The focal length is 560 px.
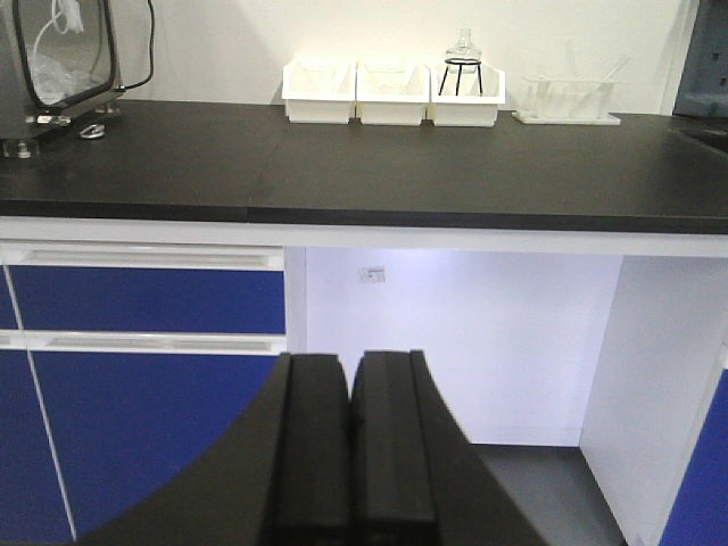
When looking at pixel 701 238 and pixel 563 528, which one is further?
pixel 563 528

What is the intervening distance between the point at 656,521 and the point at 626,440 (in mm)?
160

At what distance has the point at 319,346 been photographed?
4.150 feet

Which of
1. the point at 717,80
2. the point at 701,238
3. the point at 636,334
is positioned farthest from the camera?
the point at 717,80

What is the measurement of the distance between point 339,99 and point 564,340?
2.346 ft

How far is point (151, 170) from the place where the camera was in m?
0.86

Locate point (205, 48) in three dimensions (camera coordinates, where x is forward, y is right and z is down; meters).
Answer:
(1.330, -0.339, -0.468)

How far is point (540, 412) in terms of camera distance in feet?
4.36

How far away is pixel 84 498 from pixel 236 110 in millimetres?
832

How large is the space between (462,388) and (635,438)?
14.20 inches

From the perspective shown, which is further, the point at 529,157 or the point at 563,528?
the point at 563,528

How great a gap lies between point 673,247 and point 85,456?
0.93 m

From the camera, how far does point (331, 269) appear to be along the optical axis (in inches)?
46.28

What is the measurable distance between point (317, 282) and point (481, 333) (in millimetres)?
379

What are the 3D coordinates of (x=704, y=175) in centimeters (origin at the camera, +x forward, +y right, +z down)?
(89.2, 55.8, -11.3)

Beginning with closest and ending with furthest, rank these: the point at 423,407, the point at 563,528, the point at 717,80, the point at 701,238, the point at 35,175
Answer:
the point at 423,407
the point at 701,238
the point at 35,175
the point at 563,528
the point at 717,80

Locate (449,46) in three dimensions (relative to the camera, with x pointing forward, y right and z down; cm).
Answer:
(132.3, 23.4, -47.2)

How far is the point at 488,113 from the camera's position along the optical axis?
1.18 m

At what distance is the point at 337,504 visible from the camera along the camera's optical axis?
0.08 metres

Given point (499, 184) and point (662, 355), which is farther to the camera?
point (662, 355)

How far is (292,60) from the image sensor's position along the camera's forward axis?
1342mm

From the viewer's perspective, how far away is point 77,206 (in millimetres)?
733

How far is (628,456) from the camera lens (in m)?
1.12
